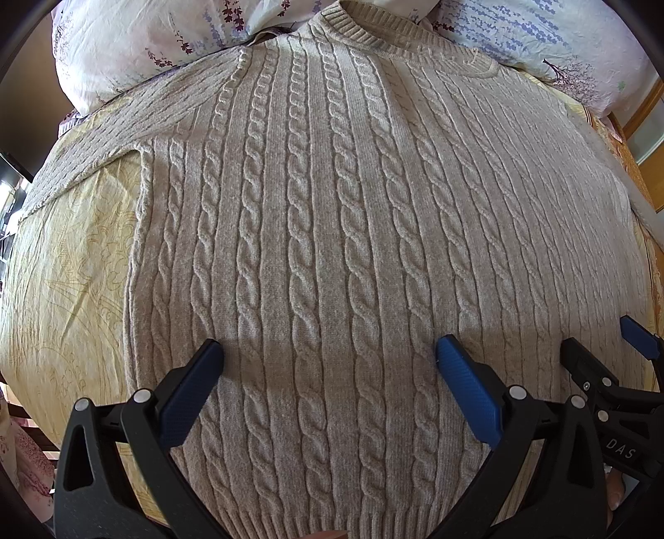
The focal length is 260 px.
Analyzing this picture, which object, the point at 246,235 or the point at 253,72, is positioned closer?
the point at 246,235

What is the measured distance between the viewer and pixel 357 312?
0.114m

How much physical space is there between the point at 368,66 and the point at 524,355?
238 millimetres

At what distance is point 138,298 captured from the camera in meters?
0.106

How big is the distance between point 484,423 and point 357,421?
0.057m

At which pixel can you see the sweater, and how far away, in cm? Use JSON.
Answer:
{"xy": [316, 232], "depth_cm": 12.3}

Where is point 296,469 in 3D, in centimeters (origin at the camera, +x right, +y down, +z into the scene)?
(-1.5, 9.1, 9.0)

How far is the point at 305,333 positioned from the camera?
0.364 feet

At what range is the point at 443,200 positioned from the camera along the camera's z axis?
0.130 metres

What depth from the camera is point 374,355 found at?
4.23 inches

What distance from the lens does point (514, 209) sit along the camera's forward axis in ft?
0.425

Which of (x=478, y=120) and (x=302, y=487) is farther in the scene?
(x=478, y=120)

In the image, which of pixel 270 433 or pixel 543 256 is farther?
pixel 543 256

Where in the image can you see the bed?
[67, 257]

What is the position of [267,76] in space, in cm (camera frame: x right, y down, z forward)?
(-5.5, -16.9, 16.9)

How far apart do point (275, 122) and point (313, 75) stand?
0.235 feet

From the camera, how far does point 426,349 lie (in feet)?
0.354

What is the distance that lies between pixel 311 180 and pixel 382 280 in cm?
6.6

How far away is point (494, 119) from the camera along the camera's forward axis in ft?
0.515
